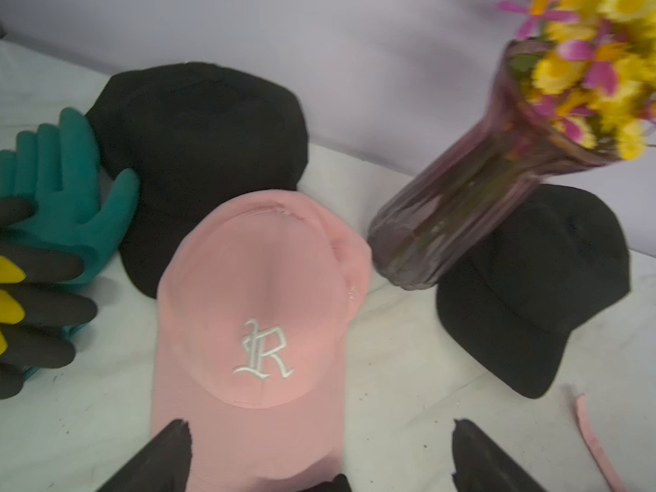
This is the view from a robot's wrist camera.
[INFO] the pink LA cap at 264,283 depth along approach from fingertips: 5.3 in.
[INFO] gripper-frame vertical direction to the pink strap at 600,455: Down.
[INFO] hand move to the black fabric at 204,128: Left 4.1 in, up 2.7 in, forward 8.7 in.
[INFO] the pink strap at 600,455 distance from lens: 13.5 in.
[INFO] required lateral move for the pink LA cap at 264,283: Left.
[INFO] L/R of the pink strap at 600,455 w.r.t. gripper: Right.
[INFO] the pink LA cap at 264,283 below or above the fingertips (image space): Above.
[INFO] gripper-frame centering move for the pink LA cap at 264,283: Left 1.8 in, down 1.0 in.
